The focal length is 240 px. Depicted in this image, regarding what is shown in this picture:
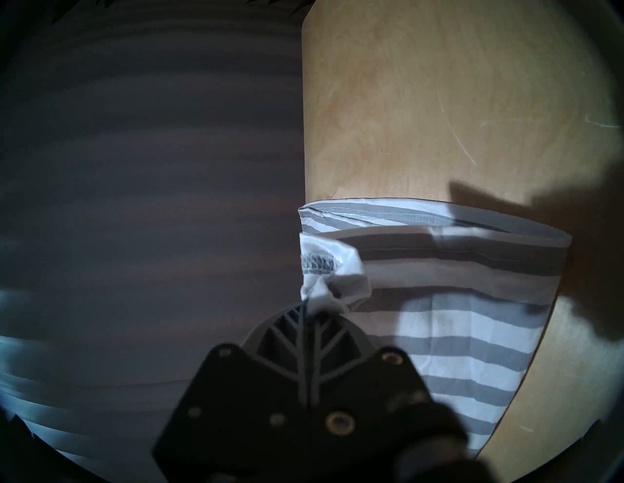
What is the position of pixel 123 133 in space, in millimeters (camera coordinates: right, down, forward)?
(-625, -362, 702)

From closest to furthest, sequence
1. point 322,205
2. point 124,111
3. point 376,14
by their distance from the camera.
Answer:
point 376,14 < point 322,205 < point 124,111

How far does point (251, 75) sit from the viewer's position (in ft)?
2.65

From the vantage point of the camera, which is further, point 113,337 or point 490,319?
point 113,337

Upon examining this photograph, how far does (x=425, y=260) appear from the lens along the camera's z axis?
155 mm

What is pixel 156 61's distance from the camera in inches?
26.95

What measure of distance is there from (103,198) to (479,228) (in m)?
1.01

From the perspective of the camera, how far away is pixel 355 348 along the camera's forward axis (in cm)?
8.3

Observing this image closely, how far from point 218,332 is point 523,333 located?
1.04m

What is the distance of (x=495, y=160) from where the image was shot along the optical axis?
12.9 centimetres

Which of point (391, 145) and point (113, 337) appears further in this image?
point (113, 337)

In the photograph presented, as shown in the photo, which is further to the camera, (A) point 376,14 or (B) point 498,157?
(A) point 376,14

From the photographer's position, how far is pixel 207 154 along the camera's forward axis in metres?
0.81

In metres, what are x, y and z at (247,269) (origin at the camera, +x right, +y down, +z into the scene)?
(-0.250, 0.122, 0.956)

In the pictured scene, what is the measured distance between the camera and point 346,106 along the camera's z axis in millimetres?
281

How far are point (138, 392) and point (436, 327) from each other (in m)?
1.28

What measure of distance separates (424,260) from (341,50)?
28.5 cm

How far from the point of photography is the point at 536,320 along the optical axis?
10.9 cm

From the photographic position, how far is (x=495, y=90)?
0.12m

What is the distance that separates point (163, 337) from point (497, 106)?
114.2 cm

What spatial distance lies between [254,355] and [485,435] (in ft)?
0.59

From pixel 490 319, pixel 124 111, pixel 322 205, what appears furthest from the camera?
pixel 124 111

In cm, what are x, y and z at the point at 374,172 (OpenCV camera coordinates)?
(6.9, -7.1, 24.6)
